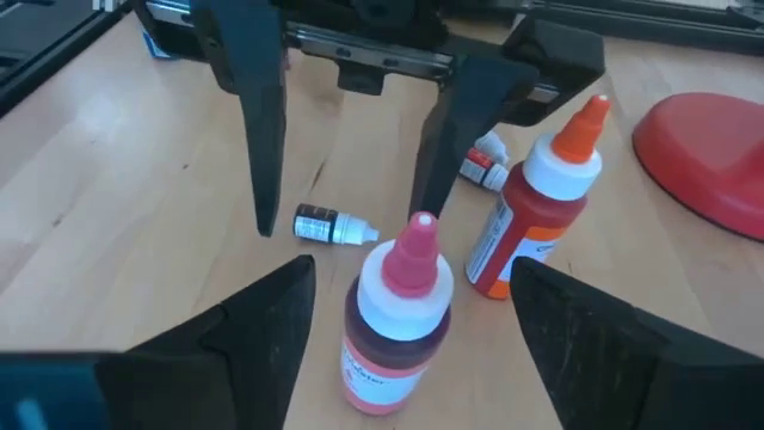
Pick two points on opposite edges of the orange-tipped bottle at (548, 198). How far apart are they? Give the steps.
True size ≈ 3.4 cm
Endpoints: (510, 170), (575, 219)
Size in the image = √((575 − 510)² + (219 − 170)²) = 81 px
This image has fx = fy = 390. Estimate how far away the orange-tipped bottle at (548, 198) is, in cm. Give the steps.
Depth = focal length × true size / size in the image = 390 × 3.4 / 81 = 16.4 cm
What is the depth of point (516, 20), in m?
0.424
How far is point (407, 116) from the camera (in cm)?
31.1
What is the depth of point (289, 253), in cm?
22.0
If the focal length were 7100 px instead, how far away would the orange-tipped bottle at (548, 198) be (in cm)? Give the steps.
Depth = focal length × true size / size in the image = 7100 × 3.4 / 81 = 298.0 cm
